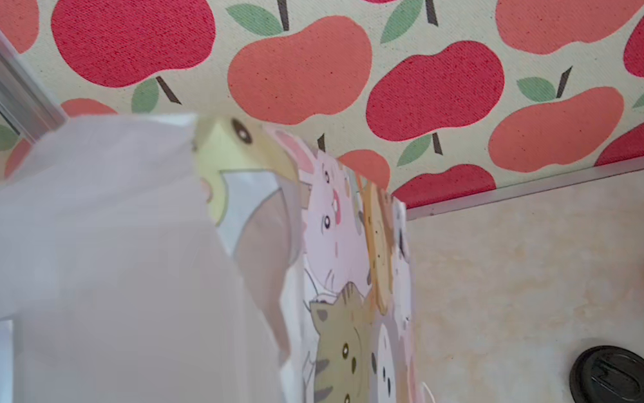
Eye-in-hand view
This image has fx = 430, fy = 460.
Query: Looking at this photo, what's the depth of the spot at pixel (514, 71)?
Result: The depth is 56.2 centimetres.
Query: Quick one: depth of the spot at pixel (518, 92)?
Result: It's about 58.5 centimetres away.
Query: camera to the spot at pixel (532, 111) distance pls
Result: Depth: 61.0 centimetres.
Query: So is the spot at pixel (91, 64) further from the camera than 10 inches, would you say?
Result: Yes
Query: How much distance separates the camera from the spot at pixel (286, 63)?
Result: The depth is 52.3 centimetres.
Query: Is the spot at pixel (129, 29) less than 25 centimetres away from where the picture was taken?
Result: No
